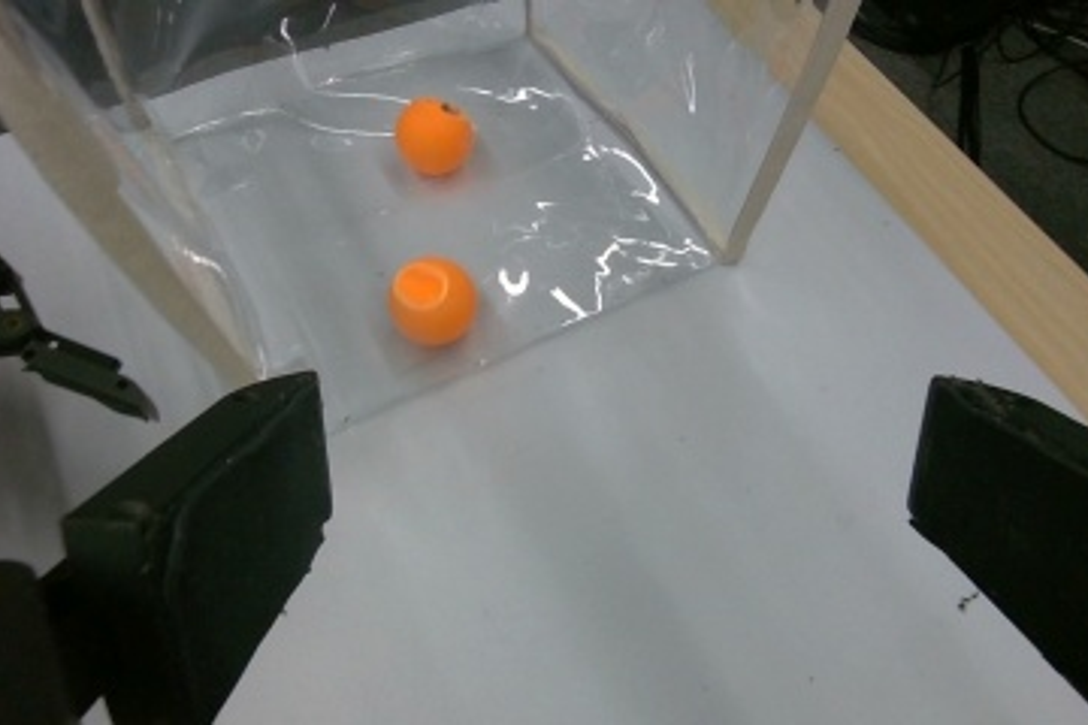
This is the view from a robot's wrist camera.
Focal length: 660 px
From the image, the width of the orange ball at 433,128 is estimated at 3.7 centimetres.
